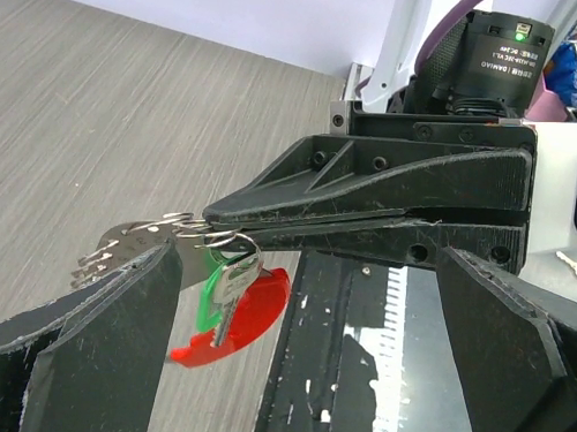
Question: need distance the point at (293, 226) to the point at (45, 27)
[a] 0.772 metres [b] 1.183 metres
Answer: a

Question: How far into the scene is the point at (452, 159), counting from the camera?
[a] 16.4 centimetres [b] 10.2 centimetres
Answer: a

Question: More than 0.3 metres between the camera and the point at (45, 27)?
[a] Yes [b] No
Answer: a

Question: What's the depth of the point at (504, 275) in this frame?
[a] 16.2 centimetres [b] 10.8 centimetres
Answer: b

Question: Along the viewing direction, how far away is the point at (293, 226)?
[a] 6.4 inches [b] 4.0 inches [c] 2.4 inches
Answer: a

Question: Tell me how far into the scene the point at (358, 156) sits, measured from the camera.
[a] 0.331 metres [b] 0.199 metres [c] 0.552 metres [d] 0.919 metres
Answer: b

